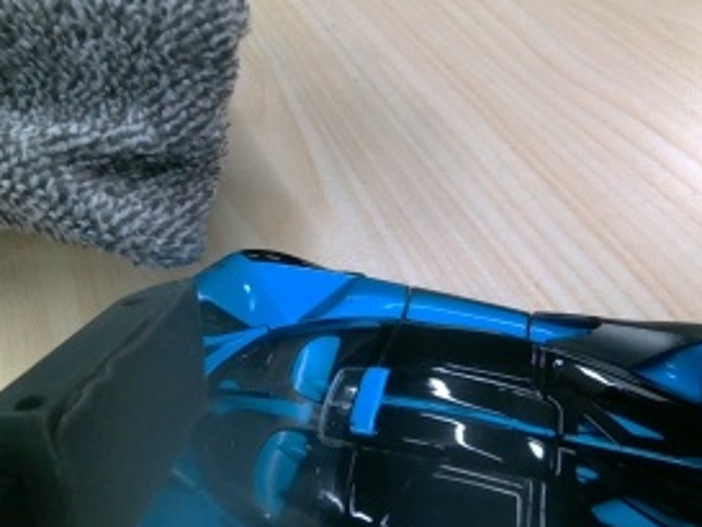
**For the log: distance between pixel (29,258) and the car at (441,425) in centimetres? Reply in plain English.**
Best guess: 12.8 centimetres.

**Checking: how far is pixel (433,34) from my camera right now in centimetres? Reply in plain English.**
It's 22.1 centimetres away.

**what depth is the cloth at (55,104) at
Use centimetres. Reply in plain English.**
The camera is 11.2 centimetres from the cloth at (55,104).

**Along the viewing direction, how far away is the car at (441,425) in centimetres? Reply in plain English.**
Its depth is about 8.5 centimetres.

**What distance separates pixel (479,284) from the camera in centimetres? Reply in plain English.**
It's roughly 14.2 centimetres from the lens.

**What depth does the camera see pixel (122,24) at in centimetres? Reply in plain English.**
10.2 centimetres.

